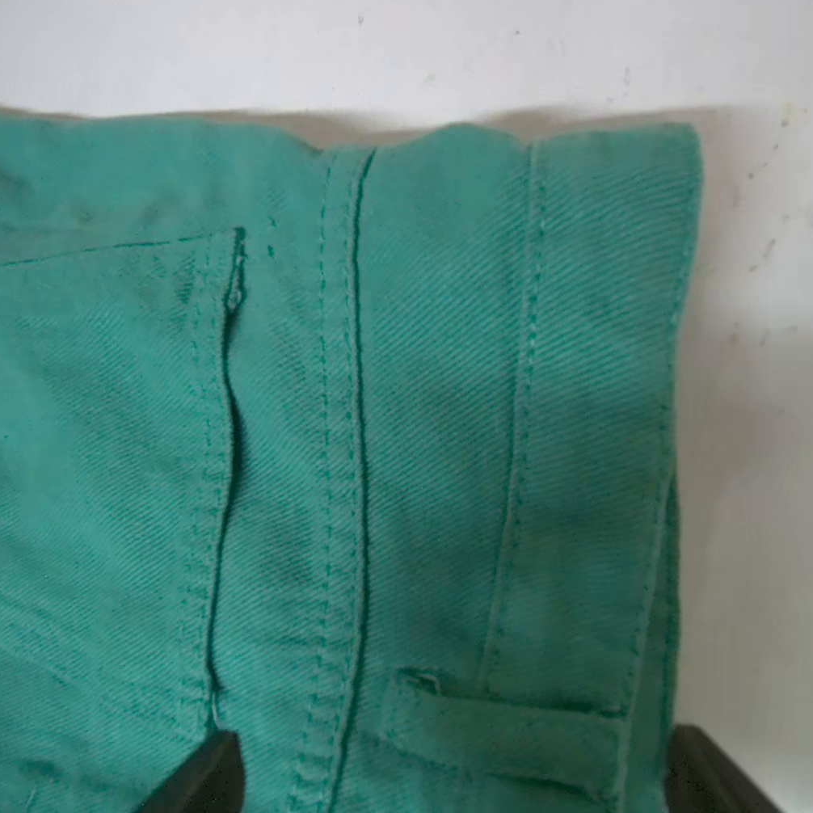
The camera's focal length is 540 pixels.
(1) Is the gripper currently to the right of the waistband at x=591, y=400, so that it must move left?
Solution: Nope
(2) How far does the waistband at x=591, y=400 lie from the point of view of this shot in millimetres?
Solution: About 118 millimeters
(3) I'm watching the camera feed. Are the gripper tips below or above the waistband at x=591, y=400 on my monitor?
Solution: Below
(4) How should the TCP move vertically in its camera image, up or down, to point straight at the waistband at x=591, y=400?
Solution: Up
